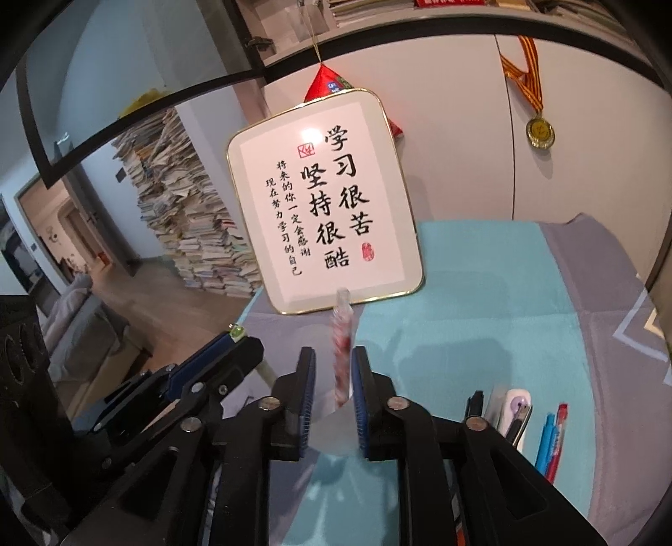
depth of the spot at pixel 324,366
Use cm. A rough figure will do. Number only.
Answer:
25
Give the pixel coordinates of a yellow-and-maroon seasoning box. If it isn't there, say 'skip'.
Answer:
skip
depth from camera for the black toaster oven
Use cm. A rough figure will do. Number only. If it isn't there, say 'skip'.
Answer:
skip
